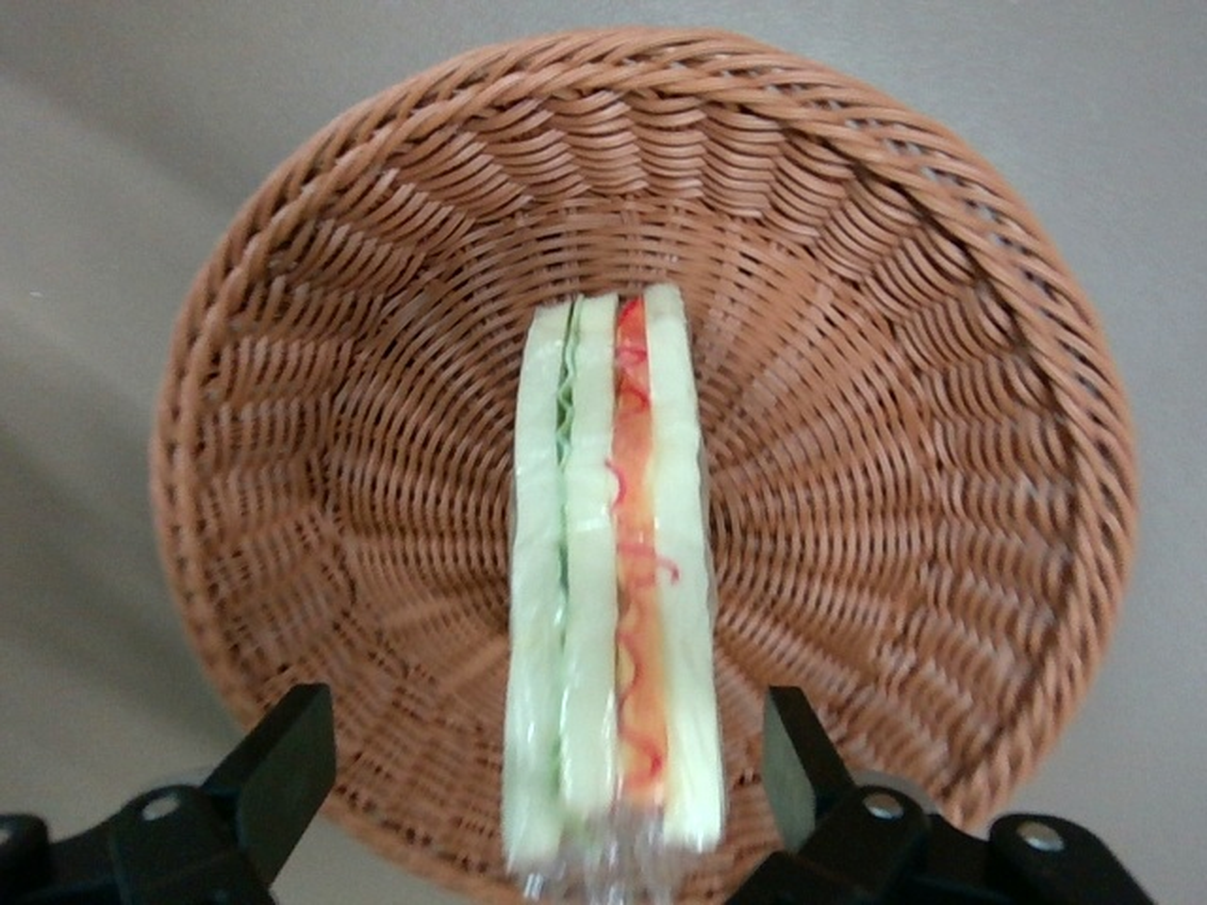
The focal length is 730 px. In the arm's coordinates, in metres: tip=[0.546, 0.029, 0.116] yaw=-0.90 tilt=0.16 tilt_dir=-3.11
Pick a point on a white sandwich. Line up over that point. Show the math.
White sandwich: at (613, 587)
Spot straight below the gripper: (558, 683)
Gap right in the picture ≈ 0.011 m
Gap up in the picture ≈ 0.017 m
Picture right, in the arm's axes = (cos(yaw), sin(yaw)) = (cos(-0.90), sin(-0.90)) = (0.622, -0.783)
Picture up, in the arm's axes = (-sin(yaw), cos(yaw)) = (0.783, 0.622)
Move = gap right · picture right + gap up · picture up = 0.011 · (0.622, -0.783) + 0.017 · (0.783, 0.622) = (0.020, 0.002) m
Target = tip + move = (0.546, 0.029) + (0.020, 0.002) = (0.566, 0.031) m
Distance to move = √(0.020² + 0.002²) = 0.02010 m
Lined up before the move (within 0.02 m)? 0.02010 ≥ 0.02, so no
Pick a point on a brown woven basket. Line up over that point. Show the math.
Brown woven basket: at (906, 376)
Spot straight below the gripper: (558, 683)
Gap right in the picture ≈ 0.099 m
Gap up in the picture ≈ 0.054 m
Picture right, in the arm's axes = (cos(yaw), sin(yaw)) = (cos(-0.90), sin(-0.90)) = (0.622, -0.783)
Picture up, in the arm's axes = (-sin(yaw), cos(yaw)) = (0.783, 0.622)
Move = gap right · picture right + gap up · picture up = 0.099 · (0.622, -0.783) + 0.054 · (0.783, 0.622) = (0.104, -0.044) m
Target = tip + move = (0.546, 0.029) + (0.104, -0.044) = (0.650, -0.015) m
Distance to move = √(0.104² + (-0.044)²) = 0.113 m
Lined up before the move (within 0.02 m)? 0.113 ≥ 0.02, so no
